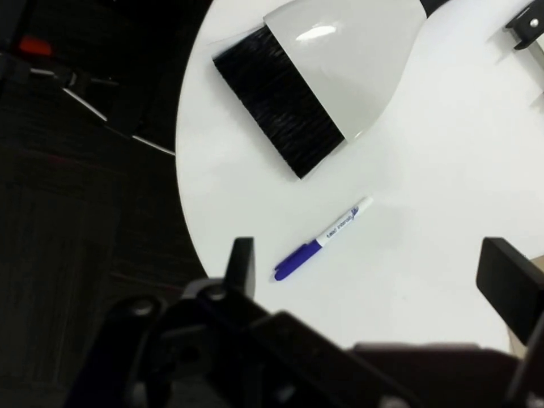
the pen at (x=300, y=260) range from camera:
0.450 m
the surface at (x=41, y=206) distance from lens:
1.201 m
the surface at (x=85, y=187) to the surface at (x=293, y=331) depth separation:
1.106 m
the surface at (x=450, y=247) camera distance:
0.464 m
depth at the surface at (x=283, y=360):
0.083 m
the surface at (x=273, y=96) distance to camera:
0.407 m
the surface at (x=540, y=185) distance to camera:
0.447 m
